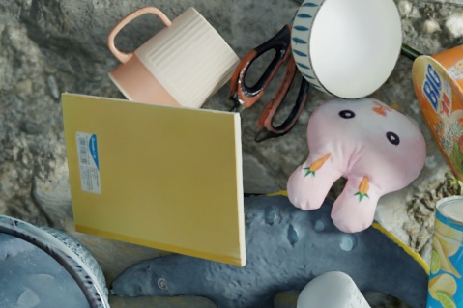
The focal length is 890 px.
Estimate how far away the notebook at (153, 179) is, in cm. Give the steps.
Endpoints: (68, 179), (243, 179)
Actual size ~ 16.4 cm
Size in pixels = 243 - 68 = 175 px
Depth = focal length * actual size / size in pixels = 890 * 16.4 / 175 = 83.4 cm
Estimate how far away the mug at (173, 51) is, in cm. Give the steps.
Endpoints: (113, 56), (237, 56)
Actual size ~ 12.2 cm
Size in pixels = 237 - 113 = 124 px
Depth = focal length * actual size / size in pixels = 890 * 12.2 / 124 = 87.6 cm
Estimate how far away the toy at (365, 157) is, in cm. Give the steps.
Endpoints: (398, 111), (336, 227)
Actual size ~ 12.8 cm
Size in pixels = sqrt((398 - 336)**2 + (227 - 111)**2) = 132 px
Depth = focal length * actual size / size in pixels = 890 * 12.8 / 132 = 86.3 cm
